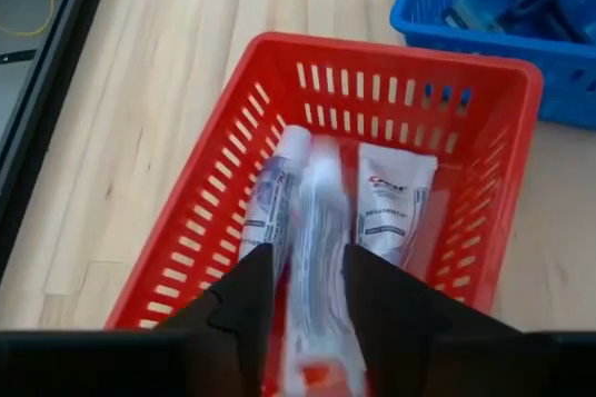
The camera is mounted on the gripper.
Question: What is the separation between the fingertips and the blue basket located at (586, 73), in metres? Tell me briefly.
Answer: The blue basket located at (586, 73) lies roughly 0.117 metres from the fingertips.

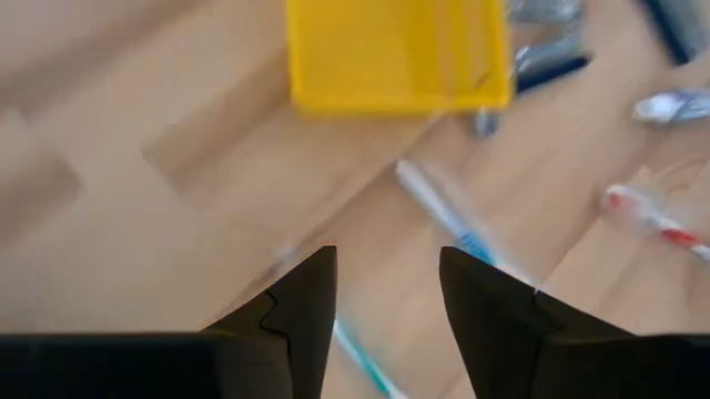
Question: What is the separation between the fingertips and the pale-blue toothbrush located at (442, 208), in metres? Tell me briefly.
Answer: The pale-blue toothbrush located at (442, 208) lies roughly 0.120 metres from the fingertips.

